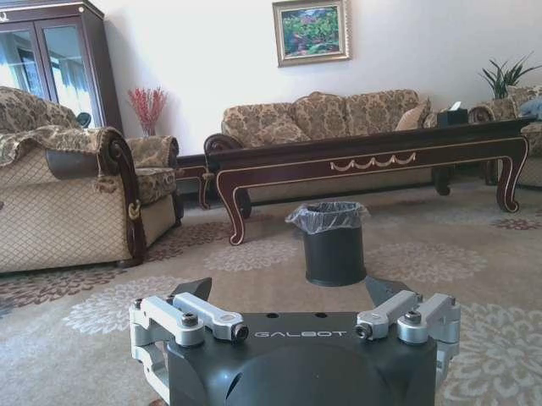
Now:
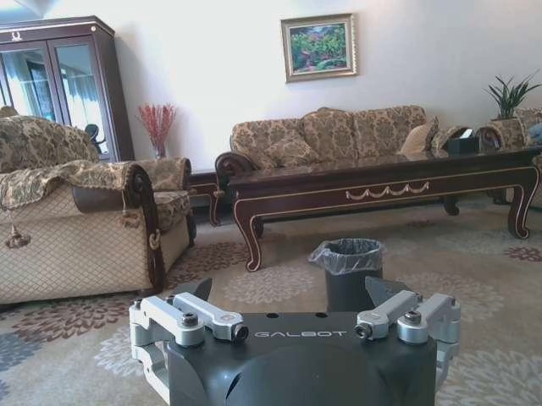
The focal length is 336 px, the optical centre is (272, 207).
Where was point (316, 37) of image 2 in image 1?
[308, 21]
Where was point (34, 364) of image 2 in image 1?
[1, 326]
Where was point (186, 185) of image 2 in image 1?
[174, 165]
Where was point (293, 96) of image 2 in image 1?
[285, 81]
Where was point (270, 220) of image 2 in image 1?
[259, 202]
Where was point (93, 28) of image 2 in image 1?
[81, 9]
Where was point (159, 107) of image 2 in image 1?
[149, 92]
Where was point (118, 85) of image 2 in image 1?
[107, 69]
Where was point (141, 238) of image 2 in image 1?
[119, 207]
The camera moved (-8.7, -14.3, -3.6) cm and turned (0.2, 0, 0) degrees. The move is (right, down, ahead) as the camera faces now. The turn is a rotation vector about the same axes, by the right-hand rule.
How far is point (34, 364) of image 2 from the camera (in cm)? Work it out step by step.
Same point in image 1: (1, 326)
Lens distortion: small
Without the rotation = (1, 326) rotated by (-0.2, 0, 0) degrees = (1, 327)
Disparity in y = 327 - 364 = -37 px
Pixels from centre = 327 - 207 = 120 px
Depth = (focal length * move down - pixels from centre * move ahead) / disparity = (336 * (-14.3) - 120 * (-3.6)) / (-37) = (-4804.8 - (-432)) / (-37) = -4372.8 / (-37) = 118.2 cm
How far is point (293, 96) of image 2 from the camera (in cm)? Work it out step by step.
Same point in image 1: (285, 81)
Lens distortion: small
Without the rotation = (285, 81) rotated by (-0.2, 0, 0) degrees = (285, 82)
Disparity in y = 82 - 96 = -14 px
Pixels from centre = 82 - 207 = -125 px
Depth = (focal length * move down - pixels from centre * move ahead) / disparity = (336 * (-14.3) - (-125) * (-3.6)) / (-14) = (-4804.8 - 450) / (-14) = -5254.8 / (-14) = 375.3 cm
